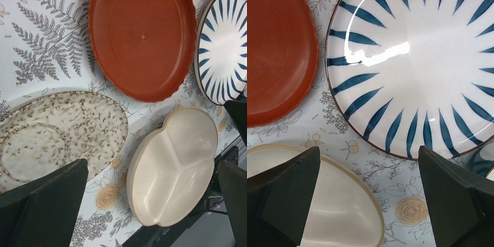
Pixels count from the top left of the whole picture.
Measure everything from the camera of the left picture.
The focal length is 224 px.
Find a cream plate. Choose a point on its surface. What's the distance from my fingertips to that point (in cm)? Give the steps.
Where the fingertips would meet: at (152, 165), depth ~ 14.9 cm
Cream plate: at (173, 165), depth ~ 36.1 cm
Ahead = object depth - fingertip depth = 36.1 - 14.9 = 21.2 cm
Right of the fingertips ~ 3.2 cm
Down from the fingertips ~ 2.5 cm
Distance = sqrt(ahead**2 + right**2 + down**2) = sqrt(21.2**2 + 3.2**2 + 2.5**2) = 21.6 cm
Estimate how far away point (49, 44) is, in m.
0.220
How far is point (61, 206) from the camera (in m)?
0.109
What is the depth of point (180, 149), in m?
0.388
